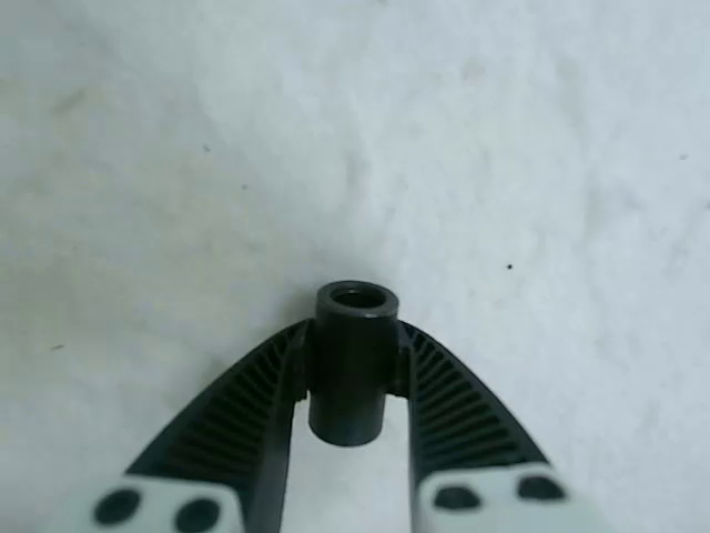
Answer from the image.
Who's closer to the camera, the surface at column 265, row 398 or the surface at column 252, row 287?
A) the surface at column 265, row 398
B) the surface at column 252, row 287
A)

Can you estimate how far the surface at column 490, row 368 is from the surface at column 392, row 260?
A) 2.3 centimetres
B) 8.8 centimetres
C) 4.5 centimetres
C)

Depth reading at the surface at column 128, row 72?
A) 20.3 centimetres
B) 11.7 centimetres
B)

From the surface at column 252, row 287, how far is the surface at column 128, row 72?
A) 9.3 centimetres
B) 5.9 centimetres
B)

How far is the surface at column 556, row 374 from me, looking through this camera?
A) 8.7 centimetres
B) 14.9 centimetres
B)

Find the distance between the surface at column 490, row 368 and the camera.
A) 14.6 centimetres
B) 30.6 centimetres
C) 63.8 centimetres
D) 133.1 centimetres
A)

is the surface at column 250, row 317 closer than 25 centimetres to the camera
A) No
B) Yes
B)

